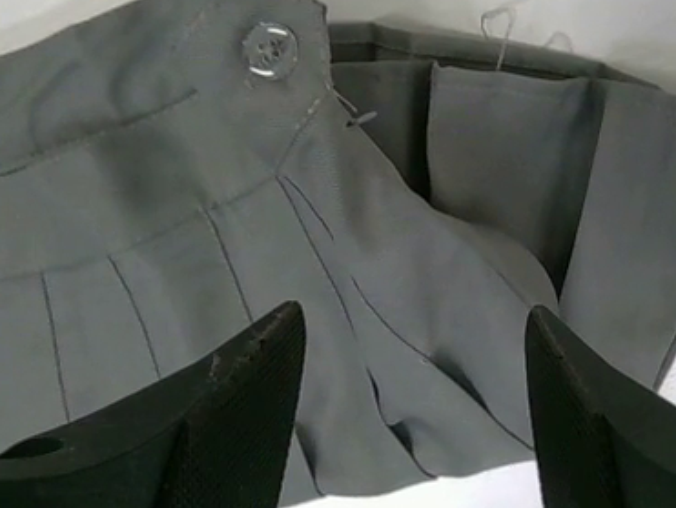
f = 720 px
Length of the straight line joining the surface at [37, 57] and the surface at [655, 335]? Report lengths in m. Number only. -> 0.251
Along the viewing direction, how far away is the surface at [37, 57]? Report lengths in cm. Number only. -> 27.6
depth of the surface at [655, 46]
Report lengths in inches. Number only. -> 10.0
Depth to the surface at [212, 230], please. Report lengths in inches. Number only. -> 11.1
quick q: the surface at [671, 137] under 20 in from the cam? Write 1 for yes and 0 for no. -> 1
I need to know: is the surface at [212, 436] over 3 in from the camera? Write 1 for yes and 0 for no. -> 1
